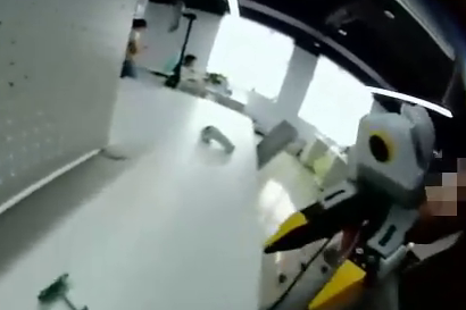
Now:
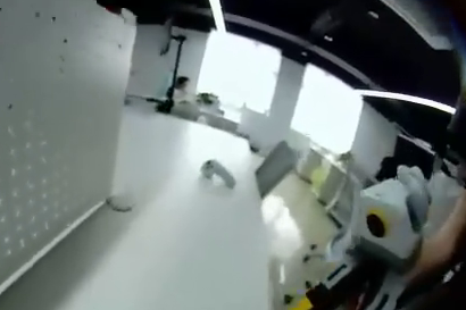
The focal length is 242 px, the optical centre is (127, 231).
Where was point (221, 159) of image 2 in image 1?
[220, 127]
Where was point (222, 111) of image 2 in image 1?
[229, 92]
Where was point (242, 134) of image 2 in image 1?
[248, 115]
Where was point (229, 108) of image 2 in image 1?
[237, 90]
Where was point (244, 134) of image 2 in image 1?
[250, 115]
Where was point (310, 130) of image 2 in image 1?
[318, 120]
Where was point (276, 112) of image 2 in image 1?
[285, 100]
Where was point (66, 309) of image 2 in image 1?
[50, 237]
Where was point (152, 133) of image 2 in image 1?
[156, 102]
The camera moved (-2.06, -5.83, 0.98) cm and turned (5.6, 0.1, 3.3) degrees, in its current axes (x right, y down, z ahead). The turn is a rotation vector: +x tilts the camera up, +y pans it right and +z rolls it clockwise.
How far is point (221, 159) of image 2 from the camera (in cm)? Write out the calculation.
In image 1: (220, 127)
Lens distortion: too large to triangulate
Depth by eye ≈ 95.5 cm
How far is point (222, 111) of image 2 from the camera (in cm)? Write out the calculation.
In image 1: (229, 92)
Lens distortion: too large to triangulate
Depth by eye ≈ 311.4 cm
